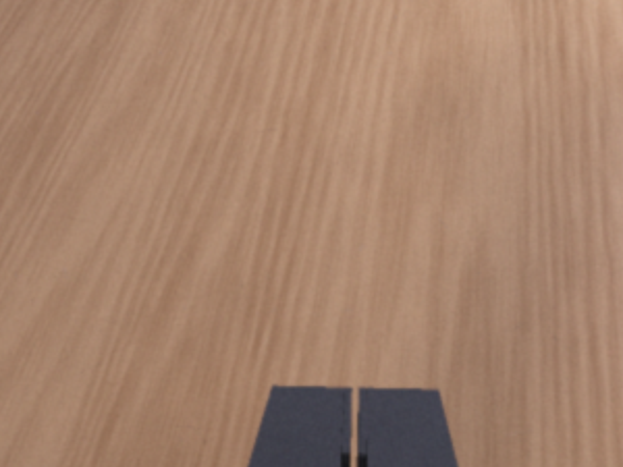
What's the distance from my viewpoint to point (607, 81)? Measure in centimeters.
57.0
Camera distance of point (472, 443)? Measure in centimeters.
42.2
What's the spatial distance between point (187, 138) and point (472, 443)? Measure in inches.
12.7
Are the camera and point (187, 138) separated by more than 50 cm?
yes
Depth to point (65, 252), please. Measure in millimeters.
614
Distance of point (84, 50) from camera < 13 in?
no
